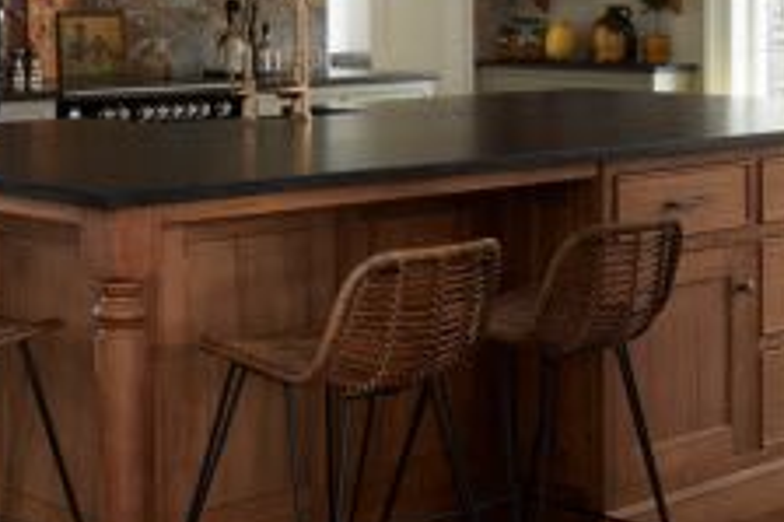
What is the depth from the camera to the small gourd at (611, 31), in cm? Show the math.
Edges: (614, 4), (614, 66)
Physical size across the line of sight: about 27.1 cm
Size in the image = 66 - 4 = 62 px
Focal length: about 1960 px
Distance = focal length * physical size / size in the image = 1960 * 27.1 / 62 = 856.7 cm
